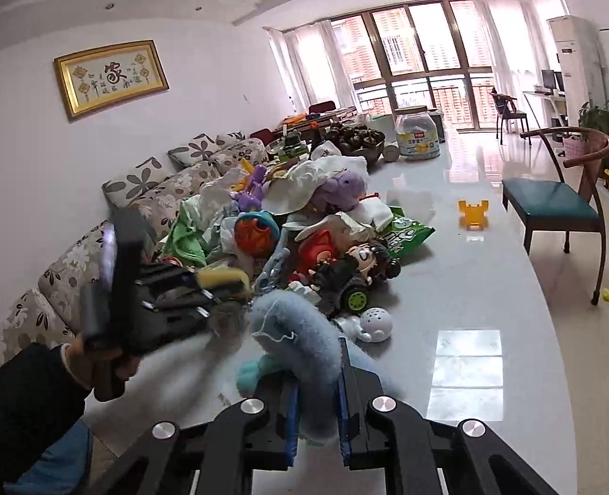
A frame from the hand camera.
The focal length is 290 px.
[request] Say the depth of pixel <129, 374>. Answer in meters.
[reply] 0.26m
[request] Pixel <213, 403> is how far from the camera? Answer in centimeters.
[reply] 25cm
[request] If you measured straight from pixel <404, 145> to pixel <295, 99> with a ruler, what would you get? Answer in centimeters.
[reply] 394cm
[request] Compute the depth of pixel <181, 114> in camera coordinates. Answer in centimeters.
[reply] 222cm
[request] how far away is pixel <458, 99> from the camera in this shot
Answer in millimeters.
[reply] 3682mm
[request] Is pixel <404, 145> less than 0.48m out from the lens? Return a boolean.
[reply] false
